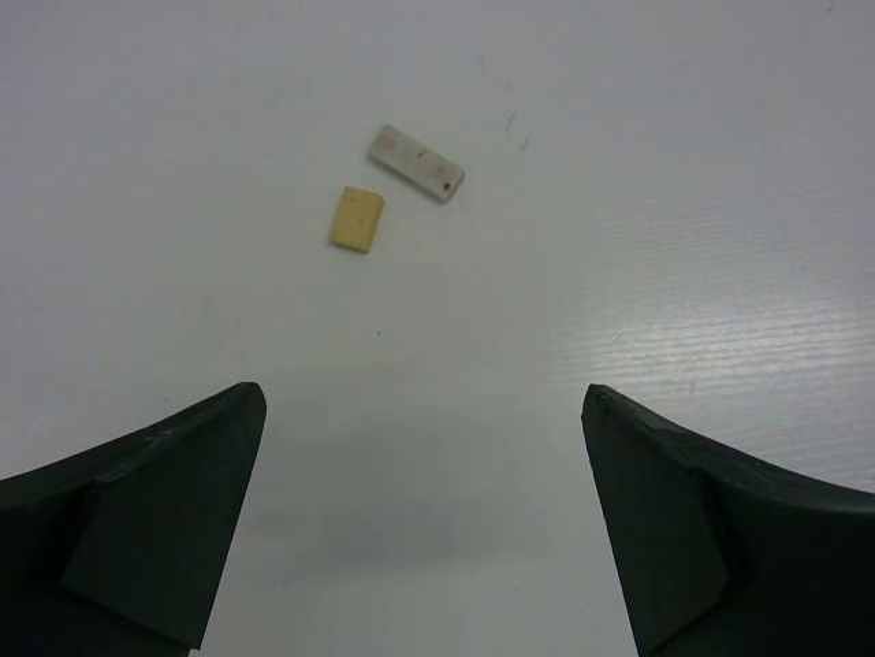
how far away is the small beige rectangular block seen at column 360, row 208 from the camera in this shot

0.296 meters

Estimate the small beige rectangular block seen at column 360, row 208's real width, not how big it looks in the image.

0.023 meters

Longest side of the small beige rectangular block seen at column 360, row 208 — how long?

0.033 meters

